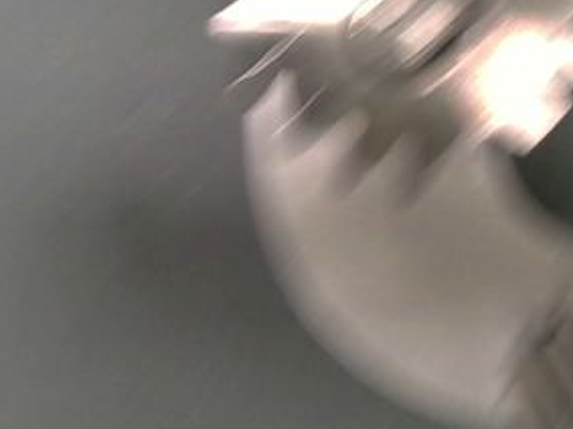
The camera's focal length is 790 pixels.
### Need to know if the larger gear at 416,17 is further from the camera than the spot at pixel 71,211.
no

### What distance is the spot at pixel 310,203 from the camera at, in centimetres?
15.6 centimetres

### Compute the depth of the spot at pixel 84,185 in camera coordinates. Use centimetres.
15.4 centimetres

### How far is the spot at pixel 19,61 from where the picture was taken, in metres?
0.142 metres

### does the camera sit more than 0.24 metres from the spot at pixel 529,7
no

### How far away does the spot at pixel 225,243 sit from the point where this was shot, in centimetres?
16.0 centimetres

